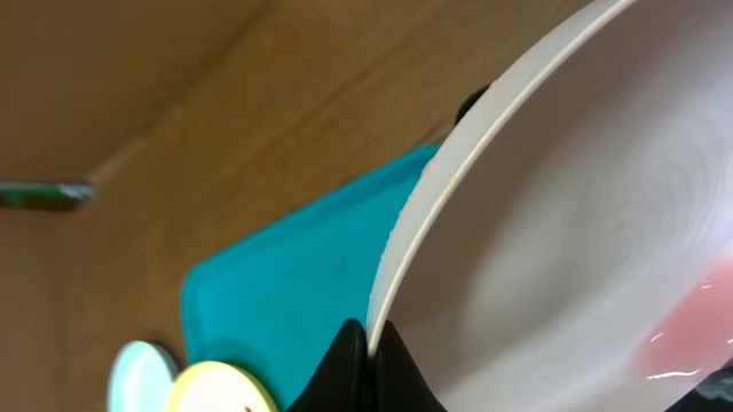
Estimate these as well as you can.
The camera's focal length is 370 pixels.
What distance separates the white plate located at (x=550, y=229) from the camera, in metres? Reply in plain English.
Looking through the camera, the white plate located at (x=550, y=229) is about 0.115 m away.
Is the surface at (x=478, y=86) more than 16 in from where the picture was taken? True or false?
false
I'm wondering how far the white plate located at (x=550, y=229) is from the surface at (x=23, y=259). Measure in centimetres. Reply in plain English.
As the crow flies, the surface at (x=23, y=259) to the white plate located at (x=550, y=229) is 97.1 cm.
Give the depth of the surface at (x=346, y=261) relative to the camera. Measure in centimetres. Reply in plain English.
Measured from the camera, the surface at (x=346, y=261) is 35.1 cm away.
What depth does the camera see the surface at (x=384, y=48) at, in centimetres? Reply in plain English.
Looking through the camera, the surface at (x=384, y=48) is about 35.0 cm away.
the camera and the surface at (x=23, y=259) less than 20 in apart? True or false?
false
